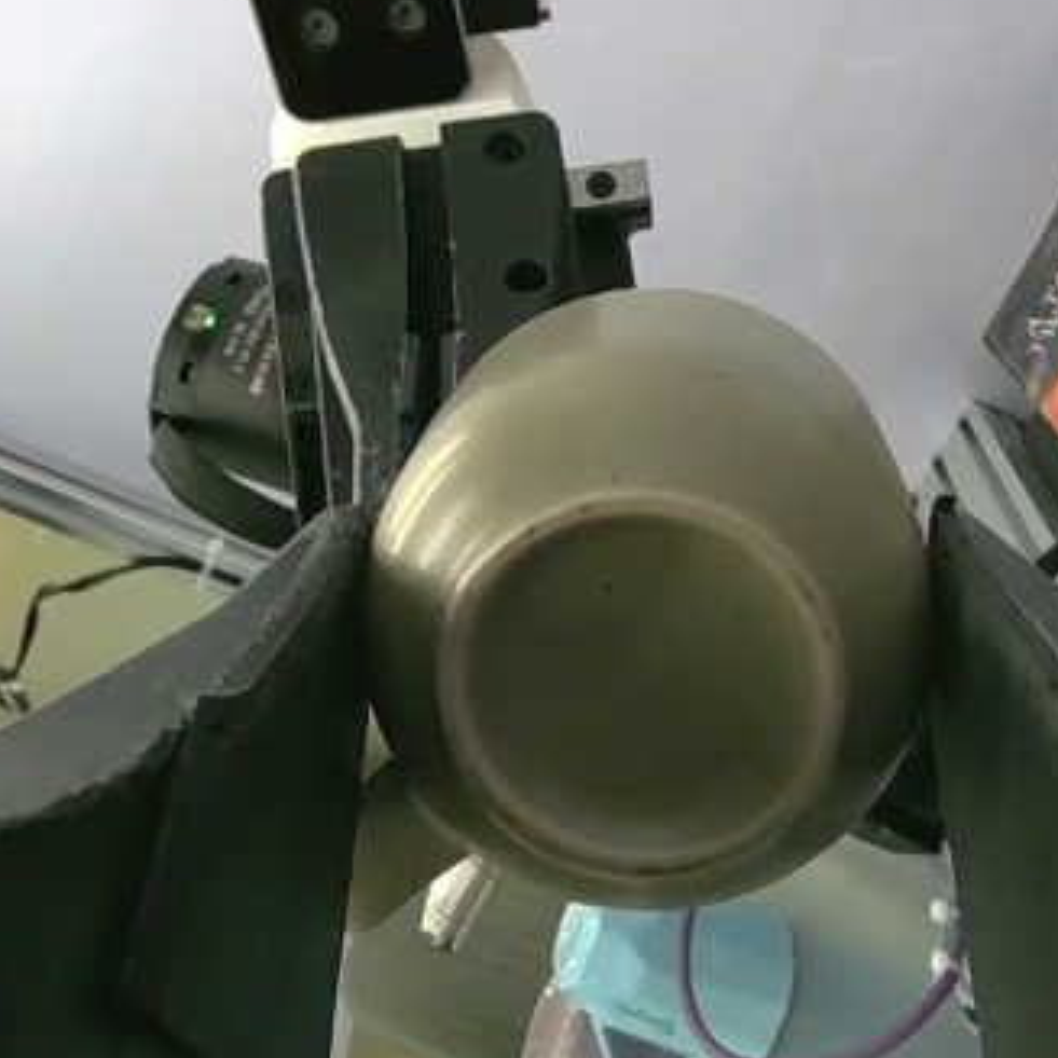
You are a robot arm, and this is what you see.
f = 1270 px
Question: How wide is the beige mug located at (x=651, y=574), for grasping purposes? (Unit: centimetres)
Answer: I'd estimate 5.0 centimetres.

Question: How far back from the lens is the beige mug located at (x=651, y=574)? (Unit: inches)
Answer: I'd say 4.4 inches.

